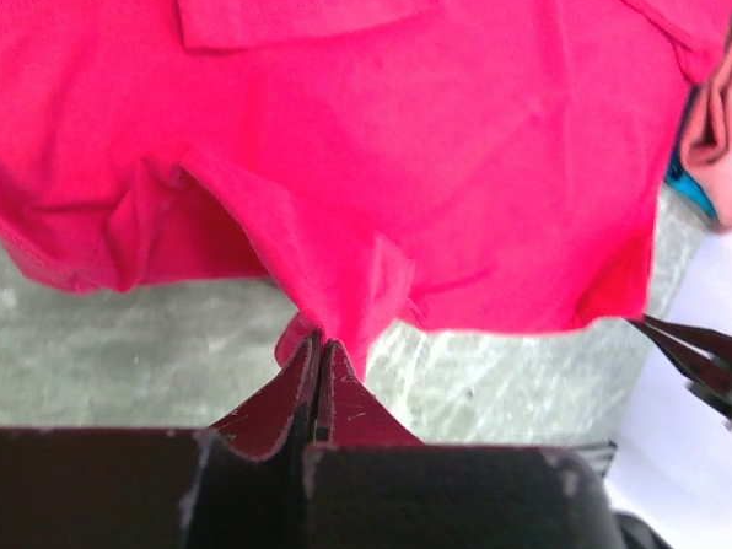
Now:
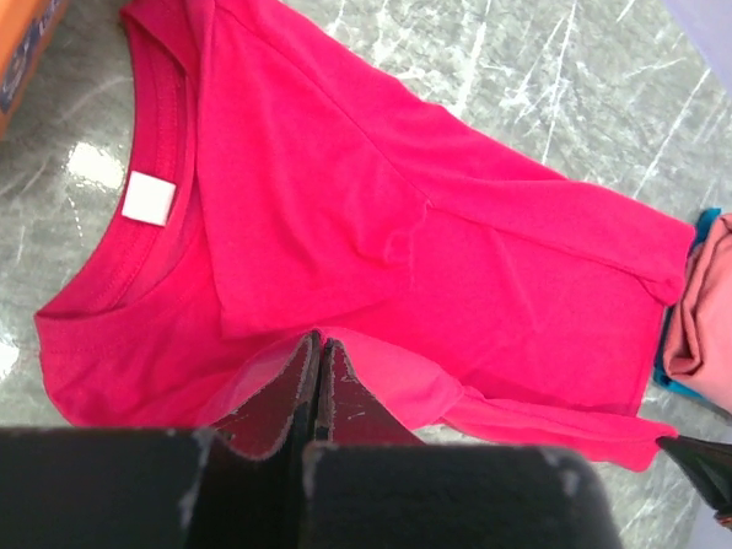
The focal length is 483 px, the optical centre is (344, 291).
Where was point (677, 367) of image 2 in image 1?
[695, 157]
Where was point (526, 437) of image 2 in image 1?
[552, 227]
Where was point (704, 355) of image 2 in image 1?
[730, 139]
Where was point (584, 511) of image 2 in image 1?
on the gripper
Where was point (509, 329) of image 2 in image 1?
[544, 91]
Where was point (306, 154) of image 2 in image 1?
out of view
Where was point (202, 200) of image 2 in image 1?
out of view
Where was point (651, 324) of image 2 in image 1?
[674, 108]
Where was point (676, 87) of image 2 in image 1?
out of view
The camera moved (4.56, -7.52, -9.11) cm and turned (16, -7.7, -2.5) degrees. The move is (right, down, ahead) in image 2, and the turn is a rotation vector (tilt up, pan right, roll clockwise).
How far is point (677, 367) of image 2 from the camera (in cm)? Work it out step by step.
In image 1: (695, 157)
Lens distortion: small
With the camera's turn undone = (695, 157) rotated by (-16, 7.7, 2.5) degrees = (793, 306)
Shift in x = 793 - 677 = 116 px
Pixels from centre = 793 - 344 = 449 px
Depth = (focal length × move right - pixels from centre × move ahead) / shift = (483 × 4.56 - 449 × (-9.11)) / 116 = (2202.48 - (-4090.39)) / 116 = 6292.87 / 116 = 54.2 cm
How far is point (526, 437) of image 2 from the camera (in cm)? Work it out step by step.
In image 1: (552, 227)
Lens distortion: small
With the camera's turn undone = (552, 227) rotated by (-16, 7.7, 2.5) degrees = (636, 375)
Shift in x = 636 - 526 = 110 px
Pixels from centre = 636 - 344 = 292 px
Depth = (focal length × move right - pixels from centre × move ahead) / shift = (483 × 4.56 - 292 × (-9.11)) / 110 = (2202.48 - (-2660.12)) / 110 = 4862.6 / 110 = 44.2 cm
